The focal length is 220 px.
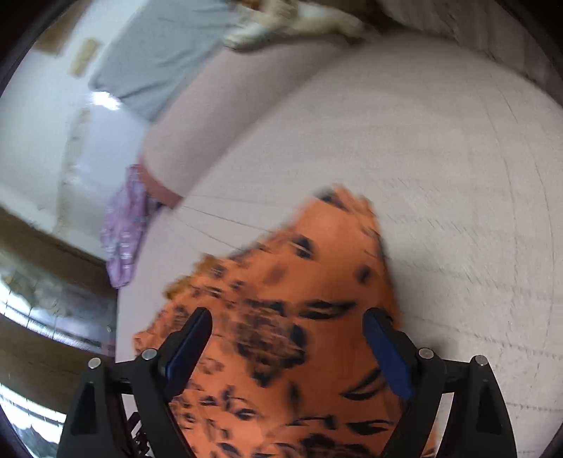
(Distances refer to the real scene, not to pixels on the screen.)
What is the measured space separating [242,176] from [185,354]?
13.09 inches

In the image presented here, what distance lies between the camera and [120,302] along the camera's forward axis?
28.47 inches

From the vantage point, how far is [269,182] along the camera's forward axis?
29.6cm

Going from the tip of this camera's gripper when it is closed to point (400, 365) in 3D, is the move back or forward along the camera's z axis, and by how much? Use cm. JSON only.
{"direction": "back", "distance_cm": 6.4}

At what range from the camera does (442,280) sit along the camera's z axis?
0.116 meters

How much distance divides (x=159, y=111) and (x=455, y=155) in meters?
0.744

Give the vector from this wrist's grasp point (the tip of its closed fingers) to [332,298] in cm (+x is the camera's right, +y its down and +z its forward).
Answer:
(3.1, -0.2, 1.3)

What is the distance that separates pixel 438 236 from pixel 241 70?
0.507 metres

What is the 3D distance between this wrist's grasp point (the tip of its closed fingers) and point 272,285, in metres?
0.060

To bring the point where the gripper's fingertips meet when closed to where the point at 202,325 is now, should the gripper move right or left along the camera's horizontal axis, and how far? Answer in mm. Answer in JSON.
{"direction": "left", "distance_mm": 42}

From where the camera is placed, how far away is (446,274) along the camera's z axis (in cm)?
11.5

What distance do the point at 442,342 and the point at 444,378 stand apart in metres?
0.066

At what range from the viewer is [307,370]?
13.1cm

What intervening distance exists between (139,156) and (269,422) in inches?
30.34

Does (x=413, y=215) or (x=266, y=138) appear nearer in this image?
(x=413, y=215)

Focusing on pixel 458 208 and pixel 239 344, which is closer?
pixel 458 208

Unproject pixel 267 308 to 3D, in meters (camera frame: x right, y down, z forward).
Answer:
(-0.014, 0.051, 0.179)

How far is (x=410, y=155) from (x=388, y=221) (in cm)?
7.2

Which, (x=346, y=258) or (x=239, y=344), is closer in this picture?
(x=346, y=258)

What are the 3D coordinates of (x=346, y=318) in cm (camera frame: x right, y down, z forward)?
(3.9, 4.5, 12.8)

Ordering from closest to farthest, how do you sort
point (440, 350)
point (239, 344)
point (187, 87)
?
point (440, 350)
point (239, 344)
point (187, 87)

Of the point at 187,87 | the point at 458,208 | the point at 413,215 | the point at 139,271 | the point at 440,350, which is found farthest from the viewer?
the point at 139,271

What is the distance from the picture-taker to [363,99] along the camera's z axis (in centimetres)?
23.3

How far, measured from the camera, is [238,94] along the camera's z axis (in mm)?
403

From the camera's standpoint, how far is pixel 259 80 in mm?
382

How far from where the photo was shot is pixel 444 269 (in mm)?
117

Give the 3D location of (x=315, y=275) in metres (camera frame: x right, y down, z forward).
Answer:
(0.023, 0.021, 0.161)
